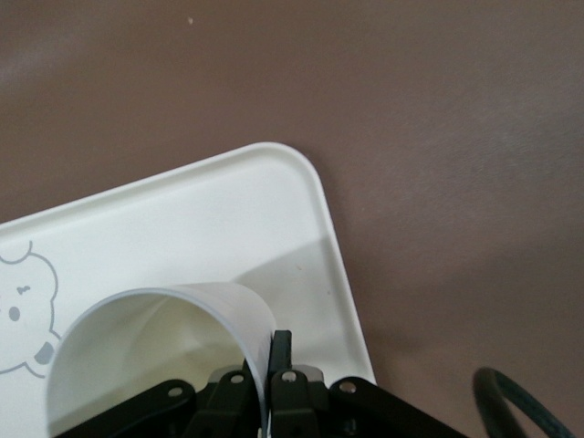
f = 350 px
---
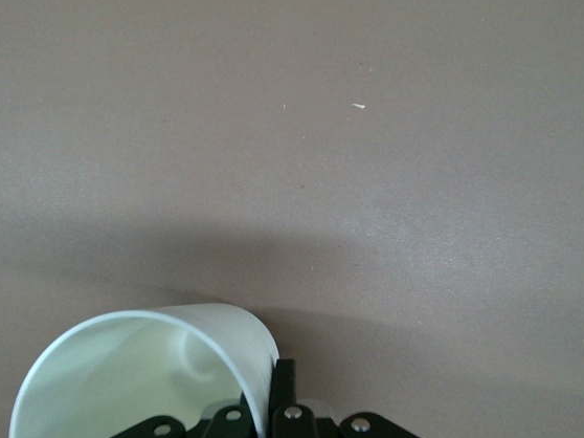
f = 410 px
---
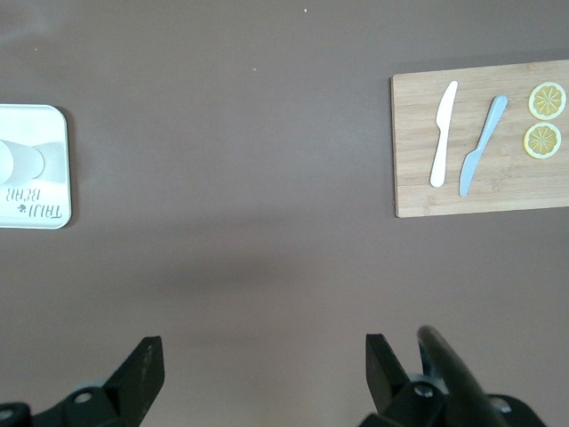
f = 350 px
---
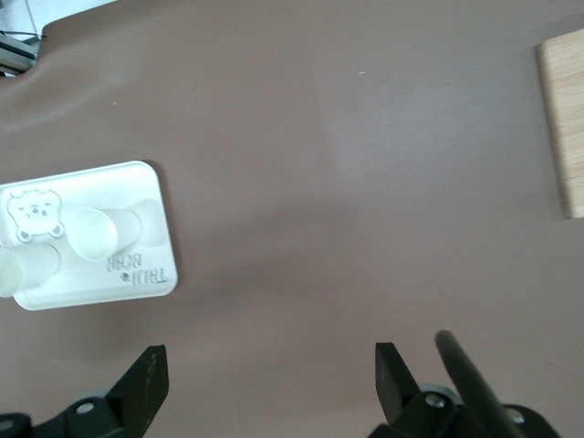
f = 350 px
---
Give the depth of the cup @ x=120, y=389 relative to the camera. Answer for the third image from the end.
16.8 cm.
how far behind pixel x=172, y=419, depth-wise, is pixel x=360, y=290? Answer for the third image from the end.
9.3 cm.
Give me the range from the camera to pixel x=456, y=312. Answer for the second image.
20.1 cm.
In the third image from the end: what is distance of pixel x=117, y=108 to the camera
22.2 cm.
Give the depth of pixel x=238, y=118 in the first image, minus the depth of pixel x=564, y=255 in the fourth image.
-27.5 cm.
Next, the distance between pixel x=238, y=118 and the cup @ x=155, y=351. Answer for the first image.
14.1 cm.
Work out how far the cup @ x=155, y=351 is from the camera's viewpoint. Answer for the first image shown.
17.8 cm.
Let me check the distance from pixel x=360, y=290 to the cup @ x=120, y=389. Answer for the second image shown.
11.9 cm.
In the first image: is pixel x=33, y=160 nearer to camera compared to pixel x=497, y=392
No.
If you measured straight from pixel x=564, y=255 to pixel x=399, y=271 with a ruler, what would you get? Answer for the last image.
22.8 cm.
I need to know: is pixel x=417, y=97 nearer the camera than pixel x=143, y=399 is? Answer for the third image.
No.
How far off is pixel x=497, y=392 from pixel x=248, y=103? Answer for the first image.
21.9 cm.
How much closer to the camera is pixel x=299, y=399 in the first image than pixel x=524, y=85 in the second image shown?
10.4 cm.
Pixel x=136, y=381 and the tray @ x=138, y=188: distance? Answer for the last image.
49.4 cm.
